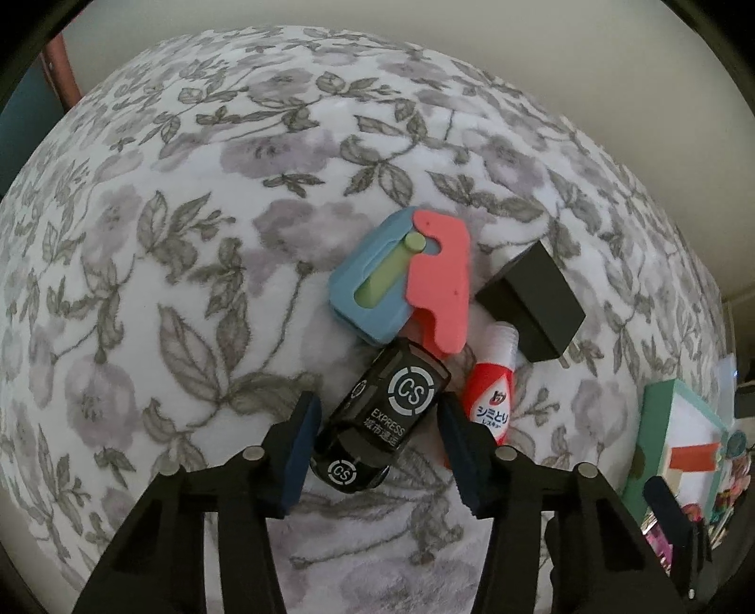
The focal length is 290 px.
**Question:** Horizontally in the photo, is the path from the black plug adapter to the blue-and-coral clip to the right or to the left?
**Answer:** Left.

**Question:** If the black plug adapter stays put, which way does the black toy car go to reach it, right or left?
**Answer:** Right.

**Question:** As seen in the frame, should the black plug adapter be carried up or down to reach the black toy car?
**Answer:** Down.

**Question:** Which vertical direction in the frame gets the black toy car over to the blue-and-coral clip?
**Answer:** Up.

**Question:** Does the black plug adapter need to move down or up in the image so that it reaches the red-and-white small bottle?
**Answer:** Down.

